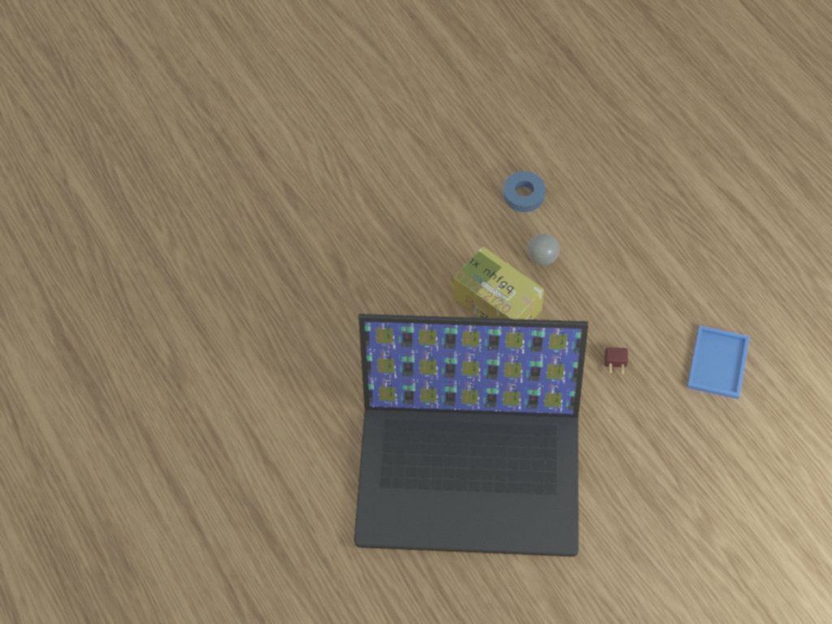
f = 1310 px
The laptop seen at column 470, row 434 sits 200 cm from the camera.
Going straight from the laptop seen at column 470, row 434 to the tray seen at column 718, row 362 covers 41 cm.
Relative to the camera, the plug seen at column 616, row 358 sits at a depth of 204 cm.
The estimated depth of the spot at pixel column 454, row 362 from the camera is 194 cm.
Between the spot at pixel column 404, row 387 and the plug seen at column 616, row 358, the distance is 34 cm.
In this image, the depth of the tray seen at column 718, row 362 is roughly 206 cm.
